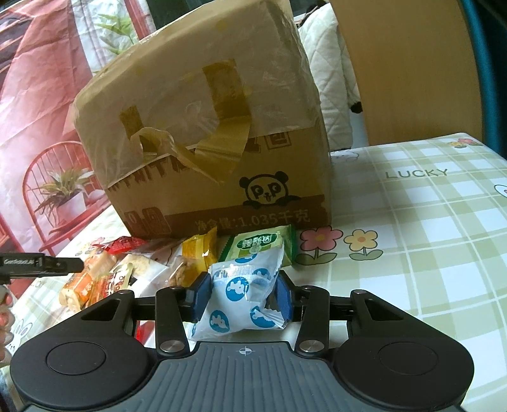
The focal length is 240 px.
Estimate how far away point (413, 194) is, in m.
0.216
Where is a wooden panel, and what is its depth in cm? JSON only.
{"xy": [408, 66], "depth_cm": 34.3}
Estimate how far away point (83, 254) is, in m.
0.387
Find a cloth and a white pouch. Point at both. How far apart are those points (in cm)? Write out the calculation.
Cloth: pixel (412, 240), depth ≈ 16.8 cm
White pouch: pixel (244, 294), depth ≈ 11.6 cm
Difference in the image plane ≈ 14.8 cm
Depth difference = 16.8 − 11.6 = 5.2 cm
Straight-line distance = √(difference in the image plane² + depth difference²) = √(14.8² + 5.2²) = 15.7 cm
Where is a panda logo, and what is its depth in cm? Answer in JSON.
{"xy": [269, 189], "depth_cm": 22.5}
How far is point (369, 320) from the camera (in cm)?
6.4
